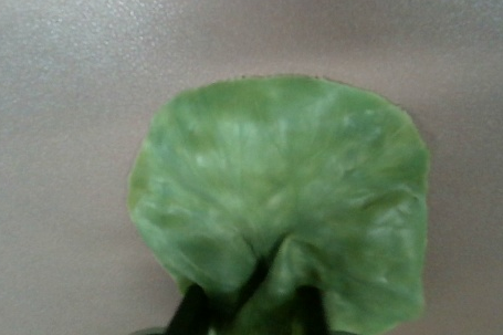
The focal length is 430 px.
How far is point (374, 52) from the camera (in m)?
0.13
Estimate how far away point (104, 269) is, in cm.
15.8
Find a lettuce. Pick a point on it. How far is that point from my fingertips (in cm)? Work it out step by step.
Where the fingertips would meet: at (254, 324), depth ≈ 16.4 cm
Lettuce: at (275, 185), depth ≈ 13.3 cm
Forward = object depth − fingertip depth = 13.3 − 16.4 = -3.1 cm
Right of the fingertips ≈ 0.9 cm
Down from the fingertips ≈ -5.5 cm
Total distance = √(forward² + right² + down²) = √((-3.1)² + 0.9² + (-5.5)²) = 6.4 cm
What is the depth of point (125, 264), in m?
0.16
